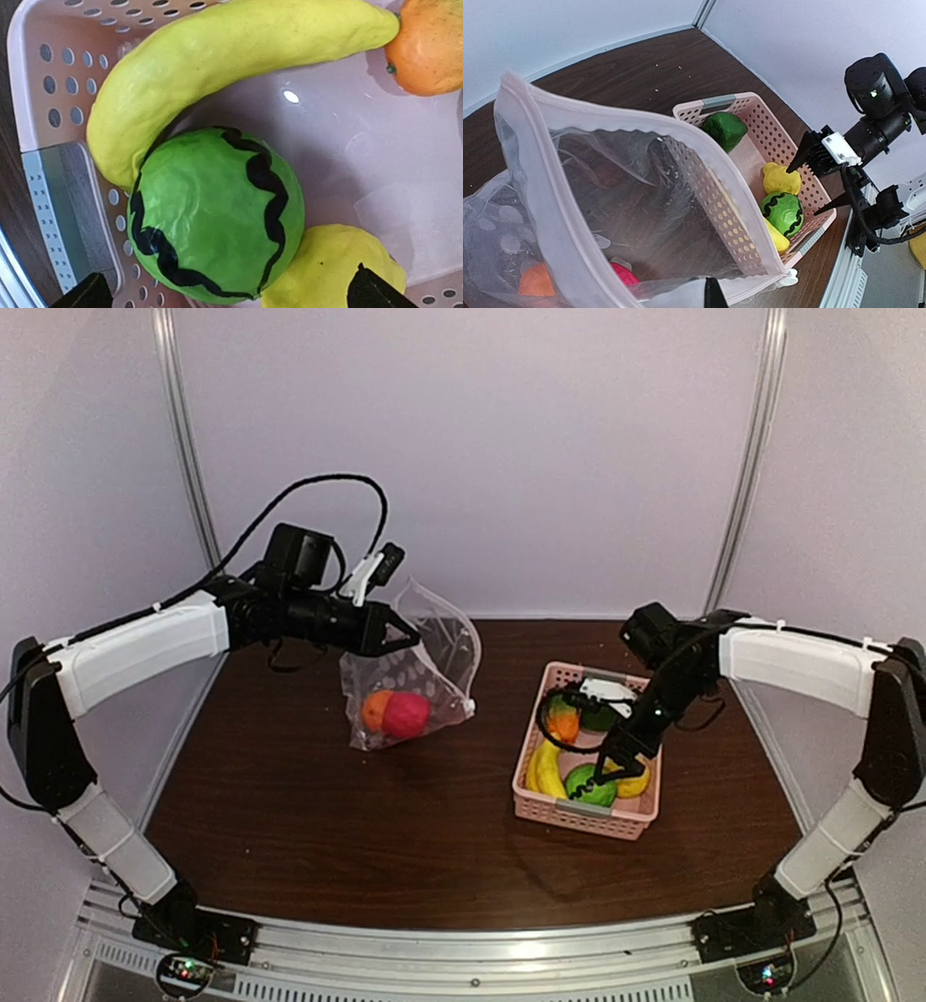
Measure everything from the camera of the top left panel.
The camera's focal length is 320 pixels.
What distance separates the orange-and-green fruit @ (446, 39) from the camera? No need to be exact. -> 11 cm
Depth to the pink basket @ (40, 67), please. No need to be exact. -> 12 cm
From this photo, how wide is the green-black striped ball @ (215, 228)? No need to be exact. -> 7 cm
